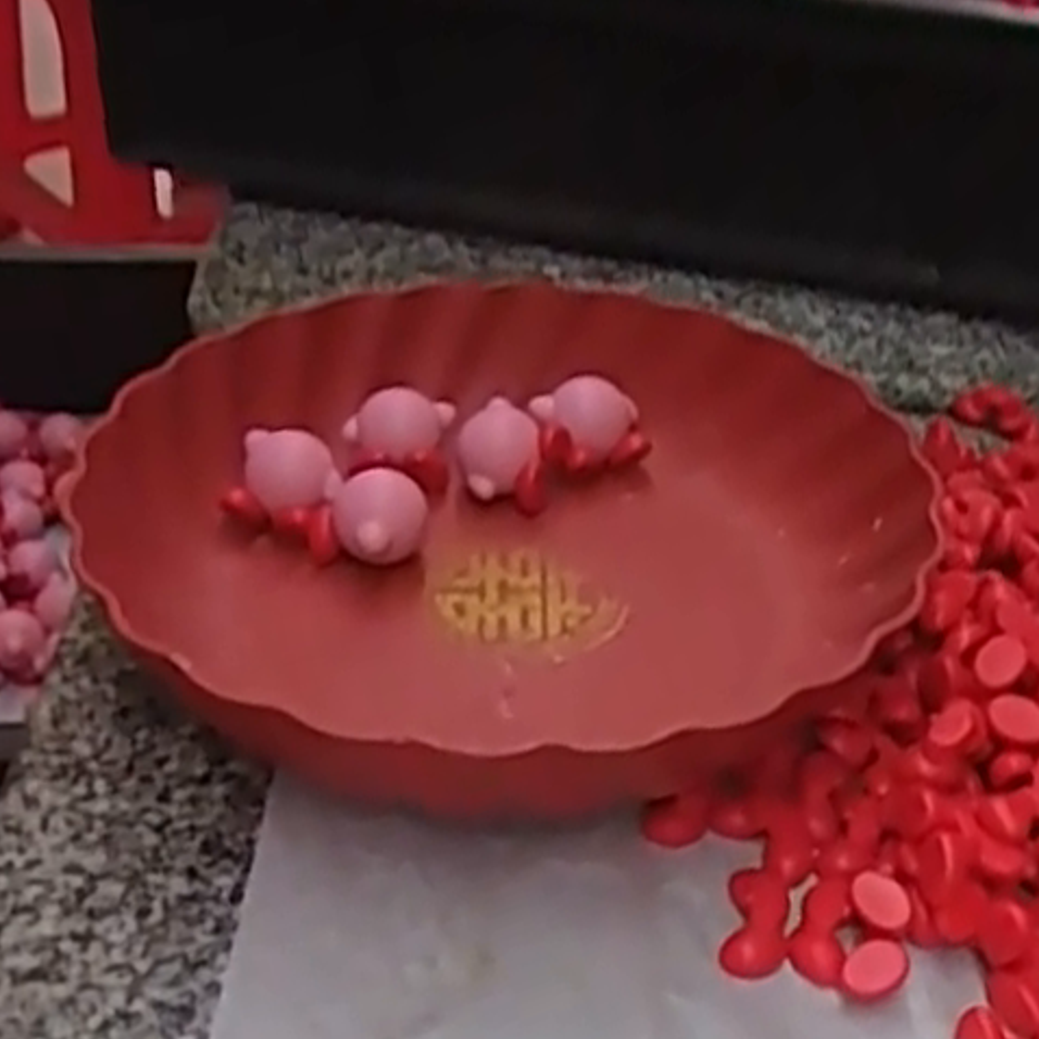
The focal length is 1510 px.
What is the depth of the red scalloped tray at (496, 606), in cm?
45.6
